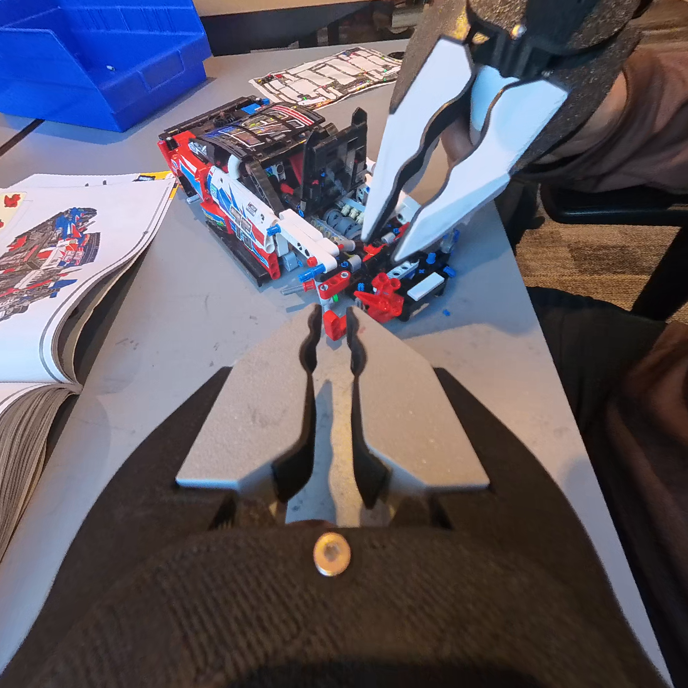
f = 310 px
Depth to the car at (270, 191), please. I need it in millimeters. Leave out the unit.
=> 206
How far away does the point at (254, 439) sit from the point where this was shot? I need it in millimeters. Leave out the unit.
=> 73
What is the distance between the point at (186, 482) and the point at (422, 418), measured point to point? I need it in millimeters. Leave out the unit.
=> 55
